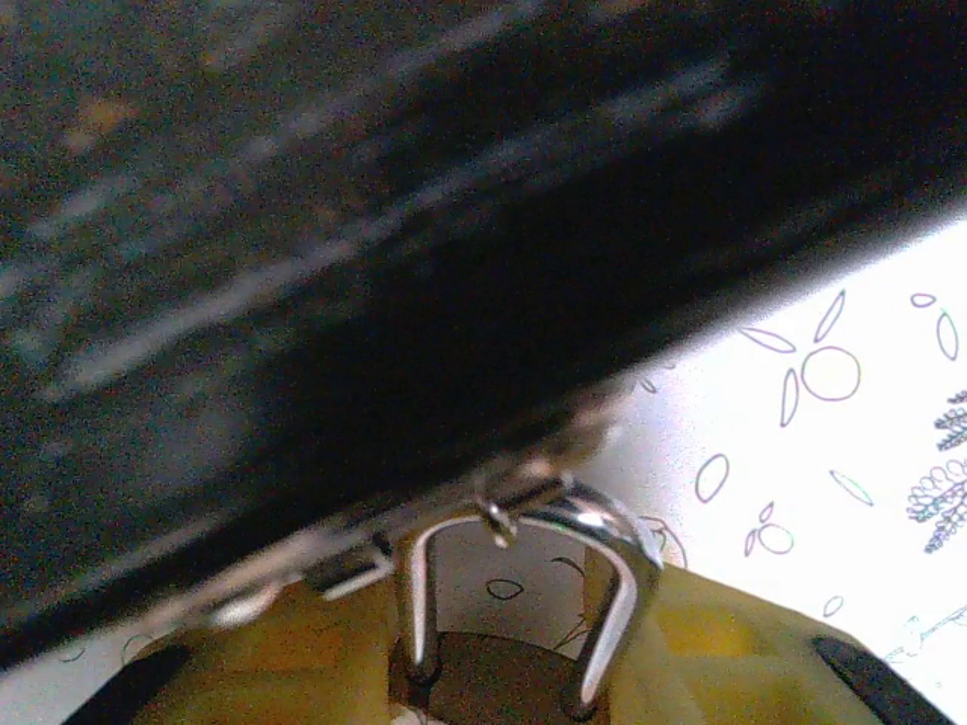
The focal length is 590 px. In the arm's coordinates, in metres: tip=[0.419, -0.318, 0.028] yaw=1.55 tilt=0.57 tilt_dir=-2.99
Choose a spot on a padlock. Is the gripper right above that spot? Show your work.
Padlock: pixel (496, 698)
Spot straight below the gripper: (504, 567)
Offset right in the image ≈ -0.001 m
Offset up in the image ≈ -0.016 m
Image right, in the arm's axes = (cos(yaw), sin(yaw)) = (cos(1.55), sin(1.55)) = (0.021, 1.000)
Image up, in the arm's axes = (-sin(yaw), cos(yaw)) = (-1.000, 0.021)
Move = offset right * image right + offset up * image up = -0.001 * (0.021, 1.000) + (-0.016) * (-1.000, 0.021) = (0.016, -0.001) m
Target = tip + move = (0.419, -0.318) + (0.016, -0.001) = (0.435, -0.319) m
Distance to move = sqrt(0.016^2 + (-0.001)^2) = 0.016 m
Lined up (within 0.02 m)? 0.016 < 0.02, so yes
